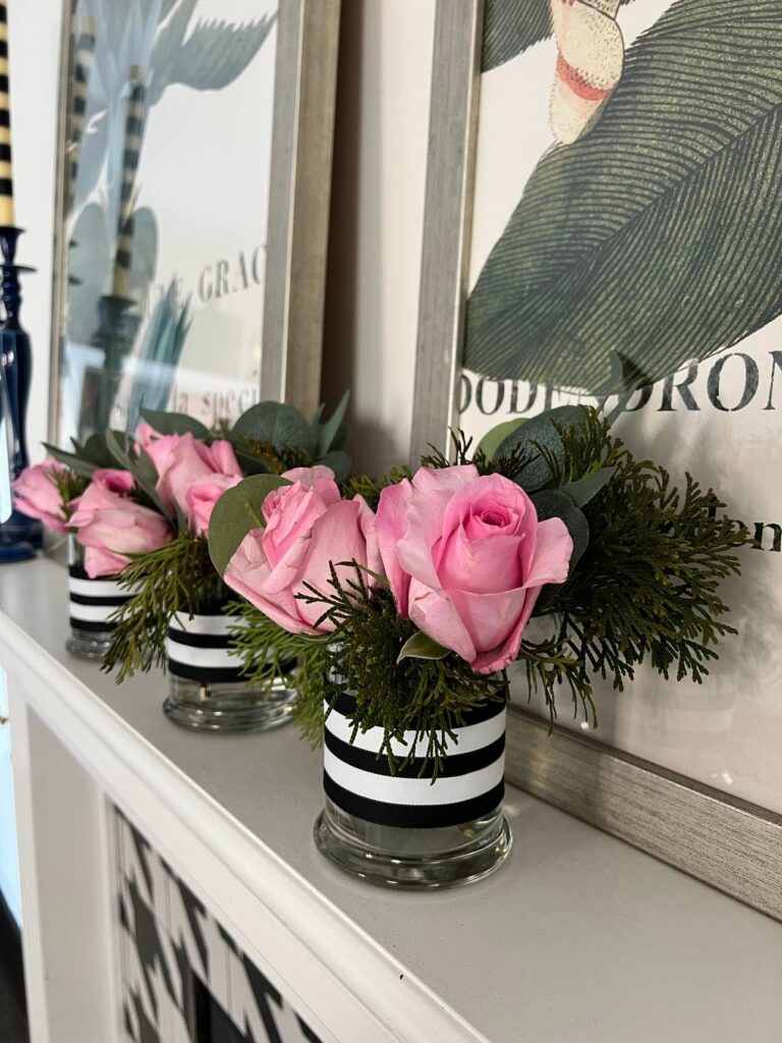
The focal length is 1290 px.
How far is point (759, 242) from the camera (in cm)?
54.5
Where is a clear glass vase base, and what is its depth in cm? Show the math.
Location: (413, 851)
Opposite edges: (315, 843), (507, 855)
Size in pixels = √((507 − 315)² + (855 − 843)²) = 192 px
Physical size ≈ 8.3 cm
Distance = focal length × physical size ÷ size in pixels = 1290 × 8.3 ÷ 192 = 55.8 cm
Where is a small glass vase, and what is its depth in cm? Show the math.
Location: (415, 805)
Opposite edges: (326, 802), (501, 807)
Size in pixels = √((501 − 326)² + (807 − 802)²) = 175 px
Physical size ≈ 7.5 cm
Distance = focal length × physical size ÷ size in pixels = 1290 × 7.5 ÷ 175 = 55.3 cm
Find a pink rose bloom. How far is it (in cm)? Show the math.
Location: (468, 560)
Opposite edges: (416, 473), (518, 648)
Size in pixels = √((518 − 416)² + (648 − 473)²) = 203 px
Physical size ≈ 7.7 cm
Distance = focal length × physical size ÷ size in pixels = 1290 × 7.7 ÷ 203 = 48.9 cm
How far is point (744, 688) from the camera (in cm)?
55.6
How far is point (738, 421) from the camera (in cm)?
55.5
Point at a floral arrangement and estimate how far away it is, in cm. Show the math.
Location: (476, 578)
Opposite edges: (229, 587), (746, 540)
Size in pixels = √((746 − 229)² + (587 − 540)²) = 519 px
Physical size ≈ 21.3 cm
Distance = focal length × physical size ÷ size in pixels = 1290 × 21.3 ÷ 519 = 52.9 cm
